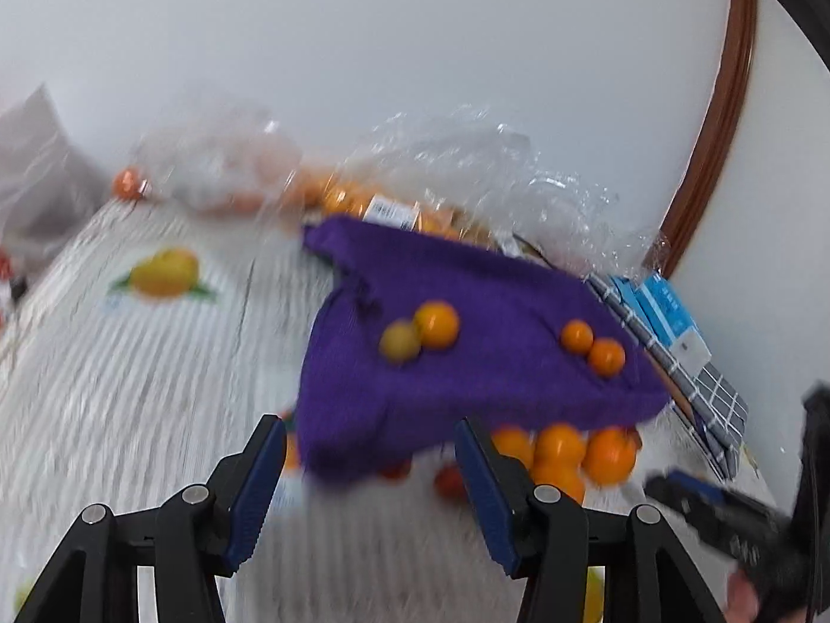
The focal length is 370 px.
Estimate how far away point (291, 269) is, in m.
0.299
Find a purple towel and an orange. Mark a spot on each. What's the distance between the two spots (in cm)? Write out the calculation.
Purple towel: pixel (365, 414), depth ≈ 17.1 cm
Orange: pixel (437, 321), depth ≈ 25.1 cm
Difference in the image plane ≈ 6.8 cm
Depth difference = 25.1 - 17.1 = 8.0 cm
Distance = sqrt(difference in the image plane^2 + depth difference^2) = sqrt(6.8^2 + 8.0^2) = 10.5 cm
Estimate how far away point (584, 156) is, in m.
0.484
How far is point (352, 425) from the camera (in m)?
0.169
